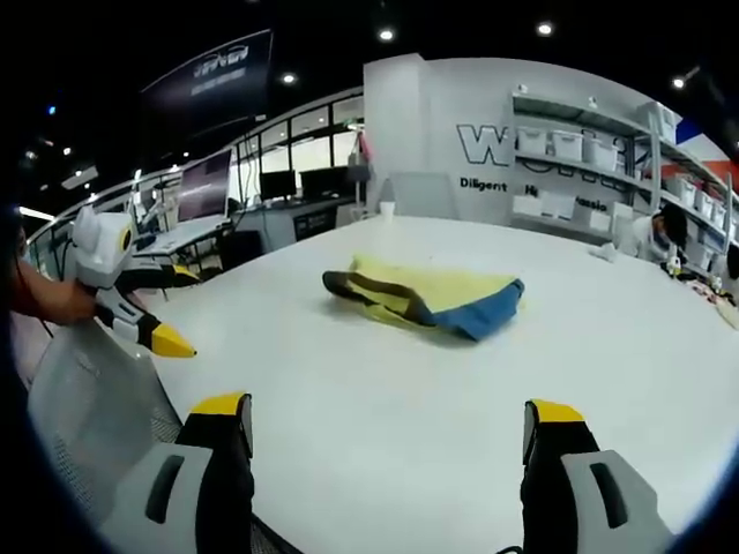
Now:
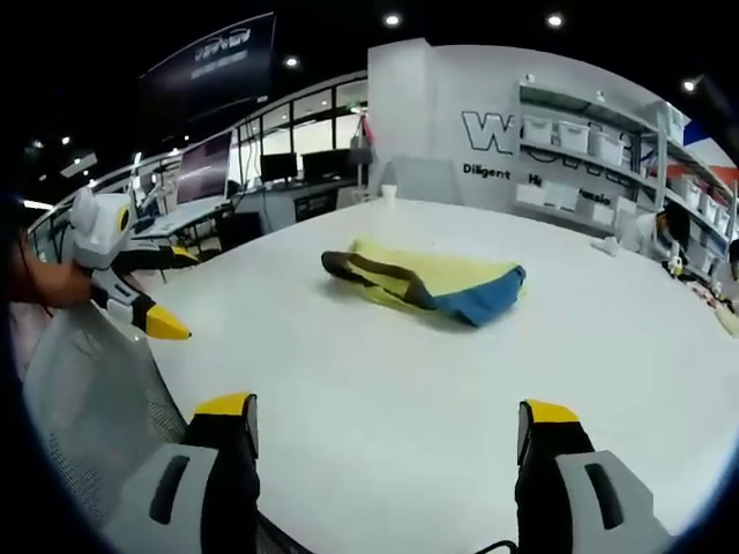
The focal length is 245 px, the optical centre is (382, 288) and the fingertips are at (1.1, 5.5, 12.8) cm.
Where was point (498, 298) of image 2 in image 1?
[497, 311]
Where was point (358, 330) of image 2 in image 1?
[359, 348]
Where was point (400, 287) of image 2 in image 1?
[400, 305]
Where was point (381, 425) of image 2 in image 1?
[381, 438]
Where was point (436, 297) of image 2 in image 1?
[436, 313]
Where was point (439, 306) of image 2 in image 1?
[439, 322]
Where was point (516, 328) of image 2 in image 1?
[516, 340]
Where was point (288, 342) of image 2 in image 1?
[289, 359]
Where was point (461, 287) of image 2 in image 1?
[460, 303]
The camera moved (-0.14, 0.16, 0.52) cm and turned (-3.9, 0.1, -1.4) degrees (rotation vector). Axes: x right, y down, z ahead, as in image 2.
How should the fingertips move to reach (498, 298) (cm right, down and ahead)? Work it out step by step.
Same point in image 1: (497, 311)
Lens distortion: small
Corrected for the turn = (497, 311) rotated by (3.9, -0.1, 1.4) degrees = (496, 297)
Parallax in x = 496 - 498 = -2 px, too small to triangulate
Depth ≈ 31.6 cm
Right of the camera ≈ 16.1 cm
Down from the camera ≈ 1.3 cm
From the fingertips = (right, down, depth) - fingertips = (16.1, 1.3, 31.6) - (1.1, 5.5, 12.8) = (15.0, -4.2, 18.8) cm
Would the fingertips close on that exact spot? no
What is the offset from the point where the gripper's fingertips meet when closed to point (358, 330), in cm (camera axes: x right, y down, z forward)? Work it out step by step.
Same point in image 1: (359, 348)
Lens distortion: small
Corrected for the turn = (359, 348) rotated by (3.9, -0.1, 1.4) degrees = (358, 330)
Parallax in x = 358 - 358 = 0 px, too small to triangulate
Depth ≈ 29.8 cm
Right of the camera = (x - centre x) · depth / focal length = (358 - 382) · 29.8 / 245 = -2.9 cm
Down from the camera = (y - centre y) · depth / focal length = (330 - 288) · 29.8 / 245 = 5.1 cm
From the fingertips = (right, down, depth) - fingertips = (-2.9, 5.1, 29.8) - (1.1, 5.5, 12.8) = (-4.0, -0.4, 17.0) cm
Would the fingertips close on that exact spot? no
